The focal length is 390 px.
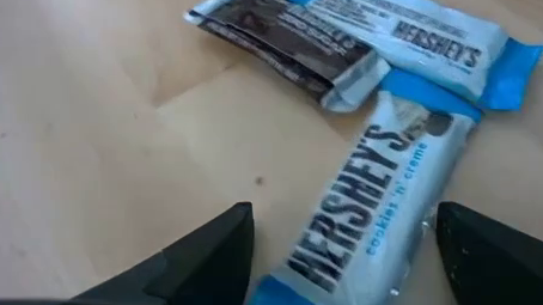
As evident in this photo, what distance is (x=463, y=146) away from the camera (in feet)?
0.381

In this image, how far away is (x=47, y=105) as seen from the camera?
147 millimetres

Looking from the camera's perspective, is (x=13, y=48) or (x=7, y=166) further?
(x=13, y=48)

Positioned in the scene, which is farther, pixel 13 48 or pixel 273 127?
pixel 13 48

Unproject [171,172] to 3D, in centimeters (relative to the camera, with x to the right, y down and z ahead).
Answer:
(-3.1, 0.6, 12.6)

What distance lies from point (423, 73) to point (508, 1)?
5.9cm

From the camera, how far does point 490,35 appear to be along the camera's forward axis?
0.126 metres

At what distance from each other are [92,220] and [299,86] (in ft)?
0.249

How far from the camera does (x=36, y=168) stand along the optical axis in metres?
0.134

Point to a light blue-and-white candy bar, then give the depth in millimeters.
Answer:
(372, 202), 103 millimeters

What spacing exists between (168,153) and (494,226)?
0.319ft

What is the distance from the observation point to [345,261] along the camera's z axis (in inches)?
3.80

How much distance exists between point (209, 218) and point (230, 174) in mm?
15

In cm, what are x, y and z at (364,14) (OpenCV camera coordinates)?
(3.4, -5.0, 13.8)

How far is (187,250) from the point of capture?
0.077 meters

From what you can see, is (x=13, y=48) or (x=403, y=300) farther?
(x=13, y=48)

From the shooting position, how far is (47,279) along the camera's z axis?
11.4 centimetres

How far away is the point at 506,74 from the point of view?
118 millimetres

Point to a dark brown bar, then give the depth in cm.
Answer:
(284,34), 13.4 cm
